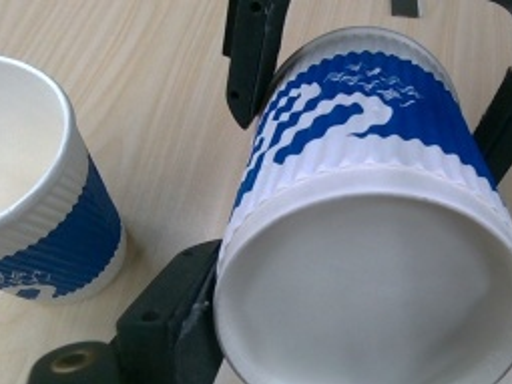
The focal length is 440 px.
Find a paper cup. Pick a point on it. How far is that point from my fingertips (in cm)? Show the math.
Where the fingertips would meet: pixel (359, 270), depth: about 11.4 cm
Paper cup: pixel (9, 220), depth: about 13.4 cm
Ahead = object depth - fingertip depth = 13.4 - 11.4 = 2.0 cm
Right of the fingertips: about -10.7 cm
Down from the fingertips: about -1.4 cm
Distance = sqrt(ahead^2 + right^2 + down^2) = sqrt(2.0^2 + (-10.7)^2 + (-1.4)^2) = 11.0 cm
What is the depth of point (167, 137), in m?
0.259
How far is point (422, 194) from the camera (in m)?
0.064
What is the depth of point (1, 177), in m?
0.198
